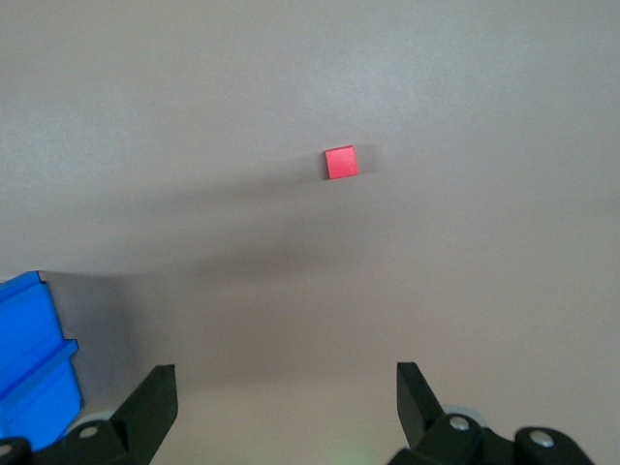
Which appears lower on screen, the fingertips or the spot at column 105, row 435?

The spot at column 105, row 435

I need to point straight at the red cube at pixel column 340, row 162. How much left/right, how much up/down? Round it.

5 centimetres to the right, 11 centimetres up

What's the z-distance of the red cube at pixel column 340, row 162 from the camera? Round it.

Approx. 46 centimetres

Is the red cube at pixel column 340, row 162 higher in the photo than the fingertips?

Yes

